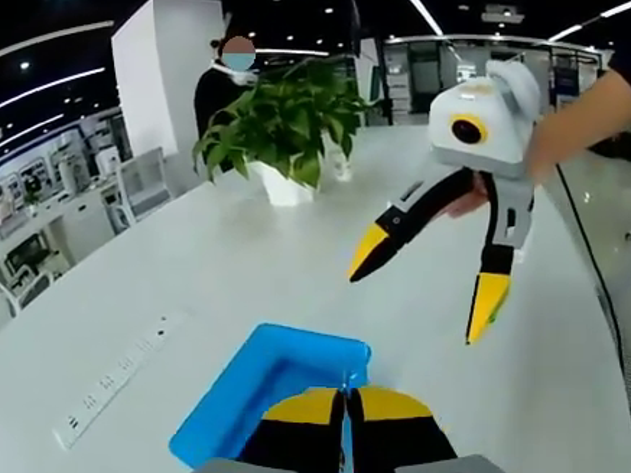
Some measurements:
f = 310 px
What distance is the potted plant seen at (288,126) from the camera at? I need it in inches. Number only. 22.4
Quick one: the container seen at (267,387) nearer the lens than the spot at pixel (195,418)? nope
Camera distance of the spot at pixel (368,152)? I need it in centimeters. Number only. 114.3
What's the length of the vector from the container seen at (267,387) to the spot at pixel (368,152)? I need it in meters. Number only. 1.017
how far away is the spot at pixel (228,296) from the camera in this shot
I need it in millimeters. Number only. 452
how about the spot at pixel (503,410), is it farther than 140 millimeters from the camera yep
